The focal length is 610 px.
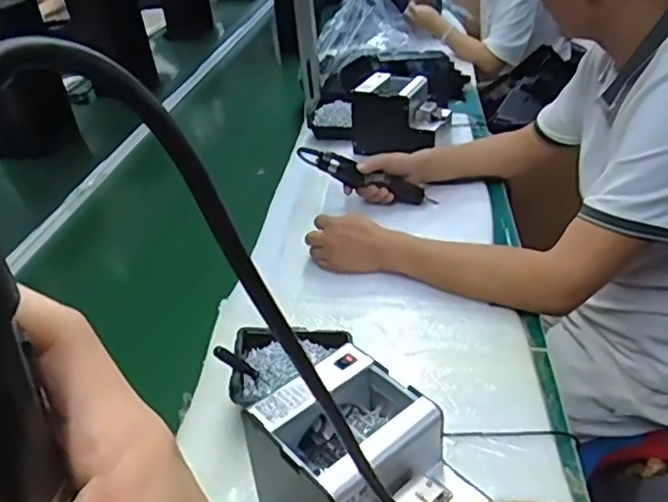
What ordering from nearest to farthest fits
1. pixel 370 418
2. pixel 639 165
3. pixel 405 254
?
pixel 370 418, pixel 639 165, pixel 405 254

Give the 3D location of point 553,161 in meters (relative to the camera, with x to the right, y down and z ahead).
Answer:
(0.422, -0.172, 1.179)

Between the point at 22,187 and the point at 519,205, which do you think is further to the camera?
the point at 22,187

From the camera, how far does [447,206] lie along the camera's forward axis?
1143mm

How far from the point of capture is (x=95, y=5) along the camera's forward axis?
76.20 inches

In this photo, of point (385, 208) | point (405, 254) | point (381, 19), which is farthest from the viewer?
point (381, 19)

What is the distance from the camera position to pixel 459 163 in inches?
48.28

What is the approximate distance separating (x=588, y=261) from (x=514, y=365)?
0.622 ft

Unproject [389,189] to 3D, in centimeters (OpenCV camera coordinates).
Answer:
(10.3, -11.2, 112.5)

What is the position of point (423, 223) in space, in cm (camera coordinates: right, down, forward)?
(16.9, -5.1, 115.4)

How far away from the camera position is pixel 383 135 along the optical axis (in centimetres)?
134.7

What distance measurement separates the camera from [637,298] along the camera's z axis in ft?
3.12

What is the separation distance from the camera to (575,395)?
3.226 feet

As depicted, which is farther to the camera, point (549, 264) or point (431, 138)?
point (431, 138)

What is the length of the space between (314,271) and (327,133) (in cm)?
56.8

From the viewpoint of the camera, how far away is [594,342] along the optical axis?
101.3 centimetres

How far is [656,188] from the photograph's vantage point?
752mm

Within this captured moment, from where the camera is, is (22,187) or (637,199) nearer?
(637,199)

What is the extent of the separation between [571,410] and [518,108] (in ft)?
2.80

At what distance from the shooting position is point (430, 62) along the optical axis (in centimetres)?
157.3

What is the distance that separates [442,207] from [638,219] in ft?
1.37

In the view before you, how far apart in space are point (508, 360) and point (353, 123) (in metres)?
0.75

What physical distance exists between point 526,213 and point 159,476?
116.8 centimetres
